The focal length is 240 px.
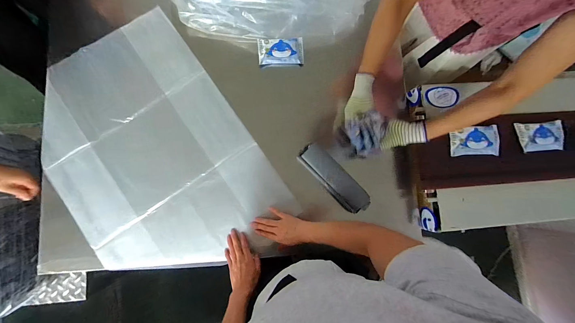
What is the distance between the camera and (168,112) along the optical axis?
72.3 cm

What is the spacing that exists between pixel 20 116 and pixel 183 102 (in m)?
1.480

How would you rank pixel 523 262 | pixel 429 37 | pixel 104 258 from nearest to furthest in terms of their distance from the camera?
pixel 104 258 → pixel 429 37 → pixel 523 262

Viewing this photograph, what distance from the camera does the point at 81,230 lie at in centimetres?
69.0

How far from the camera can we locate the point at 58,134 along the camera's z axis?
2.339 feet

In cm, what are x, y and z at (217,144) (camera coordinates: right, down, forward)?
(-20.7, -5.0, 71.9)

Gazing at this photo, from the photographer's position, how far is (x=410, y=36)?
863 millimetres

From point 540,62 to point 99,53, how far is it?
117.7 cm

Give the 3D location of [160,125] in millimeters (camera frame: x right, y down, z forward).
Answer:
(-377, -106, 718)

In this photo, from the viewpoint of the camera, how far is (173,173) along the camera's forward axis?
0.716 m

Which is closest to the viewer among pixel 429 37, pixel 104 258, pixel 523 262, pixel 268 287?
pixel 268 287

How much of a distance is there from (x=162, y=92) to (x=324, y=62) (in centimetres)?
53.0

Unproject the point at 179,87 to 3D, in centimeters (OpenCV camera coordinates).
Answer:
(-32.6, -22.3, 73.1)

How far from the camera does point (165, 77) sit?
73.8 centimetres

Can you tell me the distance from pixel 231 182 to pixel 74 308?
1.385 metres

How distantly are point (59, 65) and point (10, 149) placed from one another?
13.71 inches

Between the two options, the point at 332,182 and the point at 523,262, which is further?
the point at 523,262

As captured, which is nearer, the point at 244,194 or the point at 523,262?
the point at 244,194

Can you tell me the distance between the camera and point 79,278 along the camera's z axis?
0.889 meters

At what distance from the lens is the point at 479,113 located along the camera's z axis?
0.626 metres

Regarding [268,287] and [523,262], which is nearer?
[268,287]

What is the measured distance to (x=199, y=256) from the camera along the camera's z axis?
0.695m

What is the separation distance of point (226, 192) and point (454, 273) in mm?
589
